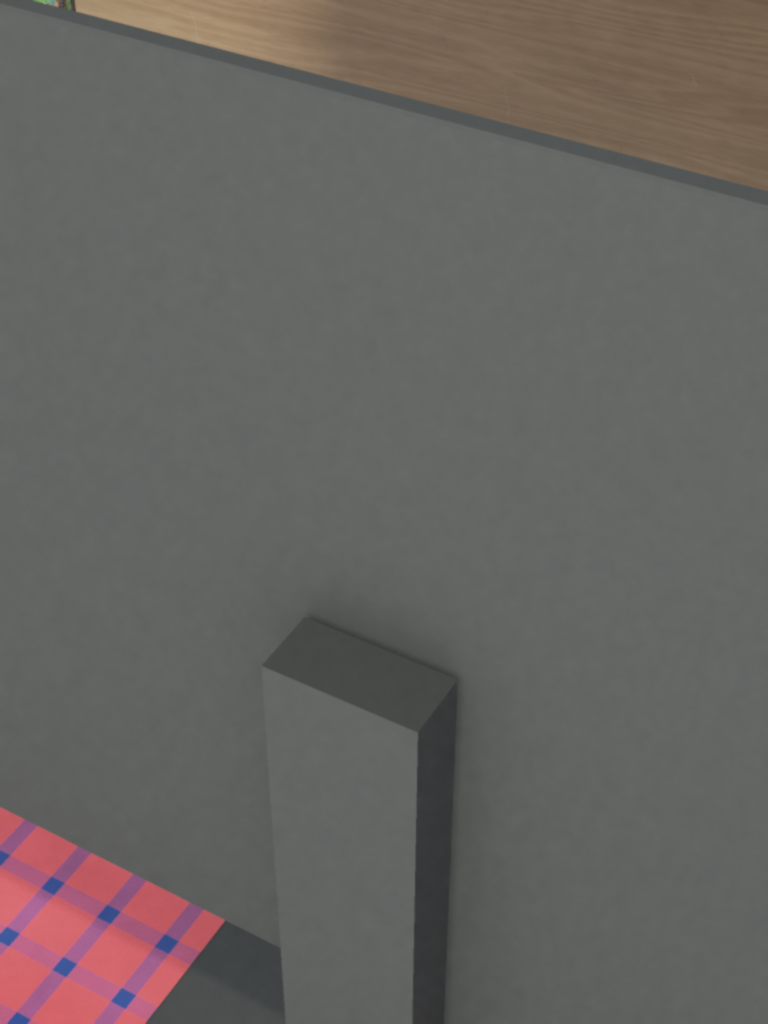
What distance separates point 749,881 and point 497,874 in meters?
0.095

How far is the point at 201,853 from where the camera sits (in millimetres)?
646

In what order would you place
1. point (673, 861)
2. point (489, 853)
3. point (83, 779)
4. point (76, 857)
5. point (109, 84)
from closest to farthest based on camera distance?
point (109, 84) → point (673, 861) → point (489, 853) → point (83, 779) → point (76, 857)

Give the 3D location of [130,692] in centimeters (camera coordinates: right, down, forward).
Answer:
(-9.3, 6.6, 60.5)

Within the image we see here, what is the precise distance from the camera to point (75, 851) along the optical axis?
802 mm

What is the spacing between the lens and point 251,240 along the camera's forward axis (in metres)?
0.444

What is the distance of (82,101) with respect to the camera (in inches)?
17.60

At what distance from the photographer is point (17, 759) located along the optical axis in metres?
0.679

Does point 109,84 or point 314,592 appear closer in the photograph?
point 109,84

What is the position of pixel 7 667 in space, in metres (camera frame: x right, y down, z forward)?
(-0.146, 0.060, 0.640)

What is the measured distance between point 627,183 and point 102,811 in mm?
390

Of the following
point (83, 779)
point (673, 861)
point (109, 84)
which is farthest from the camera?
point (83, 779)

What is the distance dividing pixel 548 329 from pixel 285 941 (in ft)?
0.934

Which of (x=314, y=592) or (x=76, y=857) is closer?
(x=314, y=592)

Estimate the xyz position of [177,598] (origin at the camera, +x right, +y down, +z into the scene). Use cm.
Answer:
(-7.0, 2.9, 55.6)

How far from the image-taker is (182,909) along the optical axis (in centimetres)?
77.6

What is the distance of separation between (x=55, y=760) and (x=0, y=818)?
0.173m

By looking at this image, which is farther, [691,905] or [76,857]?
[76,857]

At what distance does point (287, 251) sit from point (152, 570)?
154mm

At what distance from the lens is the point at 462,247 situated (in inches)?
16.11

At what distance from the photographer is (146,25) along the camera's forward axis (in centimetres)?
125.2

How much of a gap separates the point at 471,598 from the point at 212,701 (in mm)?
138

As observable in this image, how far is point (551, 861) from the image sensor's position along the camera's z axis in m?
0.534
